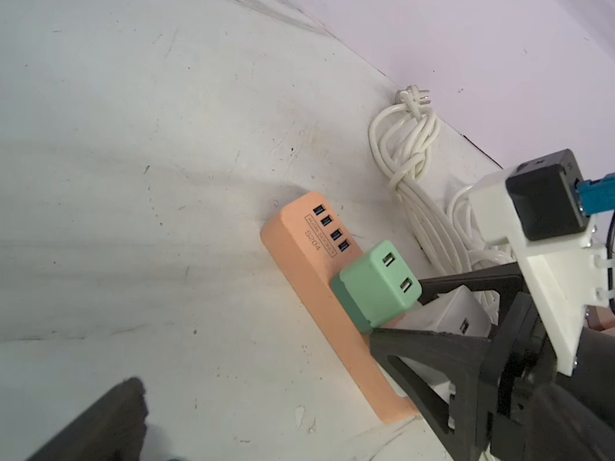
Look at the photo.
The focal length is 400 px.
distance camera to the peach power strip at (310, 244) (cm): 28
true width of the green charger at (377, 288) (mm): 50
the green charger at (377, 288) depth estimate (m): 0.24
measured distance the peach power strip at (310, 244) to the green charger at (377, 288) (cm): 6
